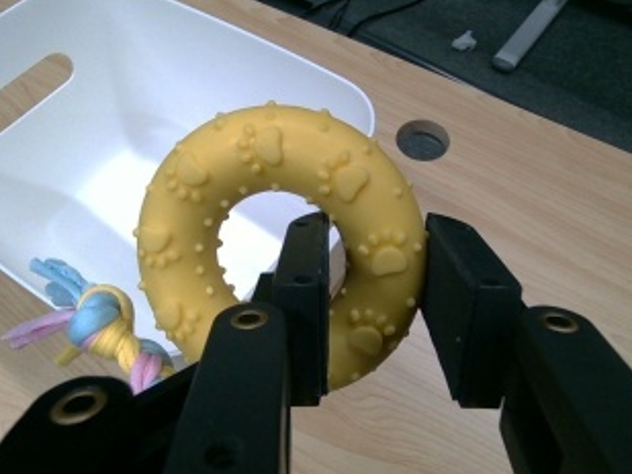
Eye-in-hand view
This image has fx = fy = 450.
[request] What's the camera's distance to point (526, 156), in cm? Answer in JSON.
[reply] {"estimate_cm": 39.3}
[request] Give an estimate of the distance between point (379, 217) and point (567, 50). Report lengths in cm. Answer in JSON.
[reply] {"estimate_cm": 156.4}
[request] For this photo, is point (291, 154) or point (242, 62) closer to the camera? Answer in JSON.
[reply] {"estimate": "point (291, 154)"}
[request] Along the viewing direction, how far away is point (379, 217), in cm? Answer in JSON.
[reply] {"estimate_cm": 9.2}
